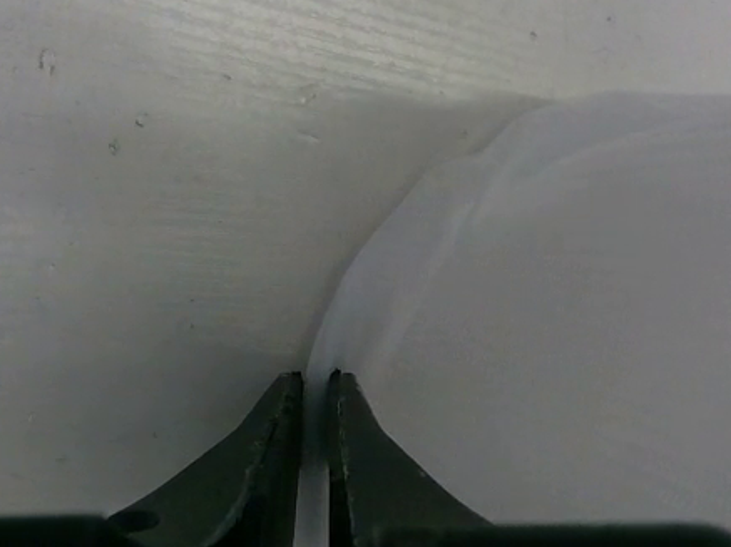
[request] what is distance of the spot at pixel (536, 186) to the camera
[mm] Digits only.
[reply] 171
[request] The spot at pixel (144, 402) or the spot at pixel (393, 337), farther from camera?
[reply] spot at pixel (393, 337)
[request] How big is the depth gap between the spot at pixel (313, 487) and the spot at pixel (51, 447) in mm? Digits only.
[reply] 27
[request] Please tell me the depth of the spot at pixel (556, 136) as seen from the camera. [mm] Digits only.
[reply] 164
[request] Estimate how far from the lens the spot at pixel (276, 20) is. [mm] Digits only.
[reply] 127
